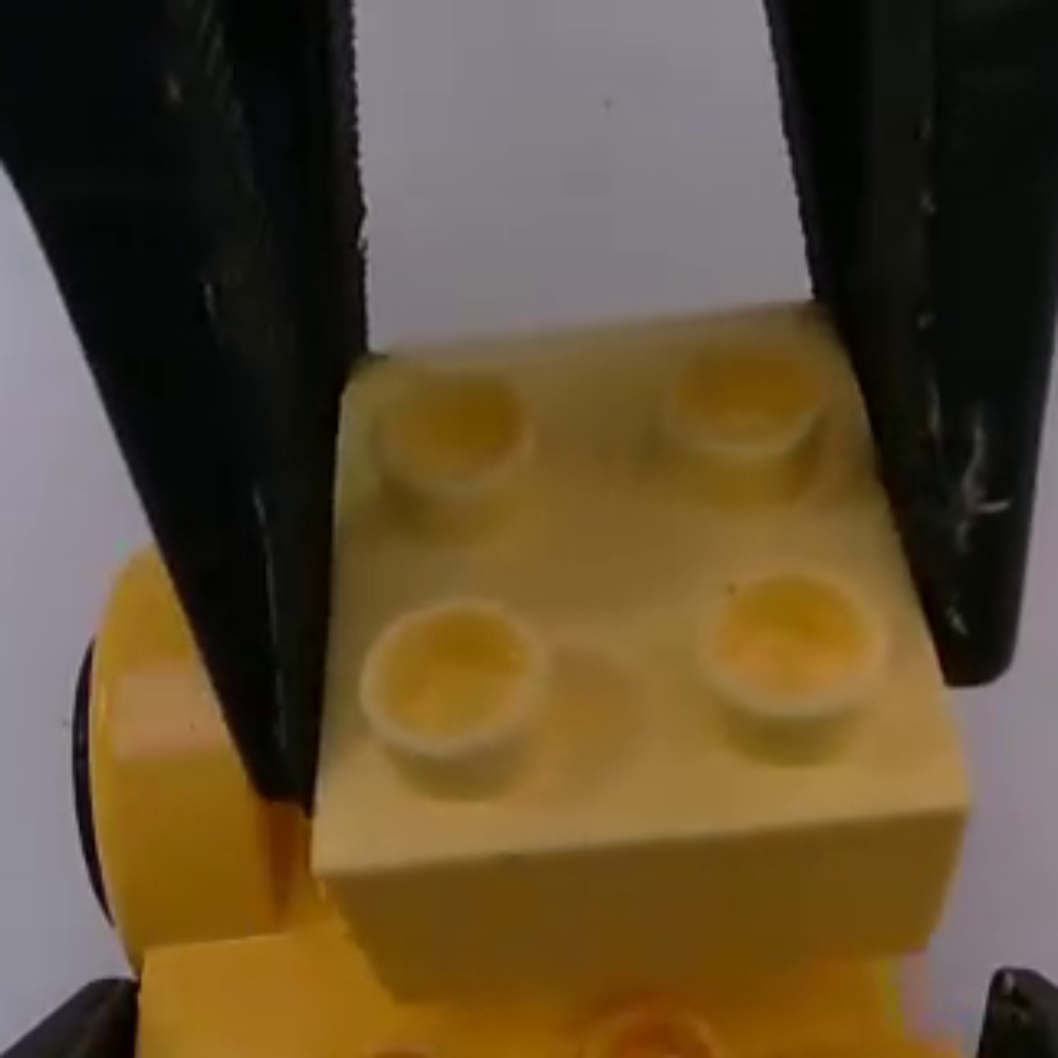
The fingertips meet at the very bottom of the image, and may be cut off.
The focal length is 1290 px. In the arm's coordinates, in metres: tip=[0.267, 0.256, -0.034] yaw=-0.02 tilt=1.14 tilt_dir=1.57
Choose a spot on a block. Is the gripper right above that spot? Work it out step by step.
Block: at (625, 616)
Where the gripper would land: (575, 1052)
Gap right in the image ≈ 0.005 m
Gap up in the image ≈ 0.010 m
Image right, in the arm's axes = (cos(yaw), sin(yaw)) = (cos(-0.02), sin(-0.02)) = (1.000, -0.020)
Image up, in the arm's axes = (-sin(yaw), cos(yaw)) = (0.020, 1.000)
Move = gap right * image right + gap up * image up = 0.005 * (1.000, -0.020) + 0.010 * (0.020, 1.000) = (0.005, 0.010) m
Target = tip + move = (0.267, 0.256) + (0.005, 0.010) = (0.272, 0.266) m
Distance to move = sqrt(0.005^2 + 0.010^2) = 0.011 m
Lined up (within 0.02 m)? 0.011 < 0.02, so yes
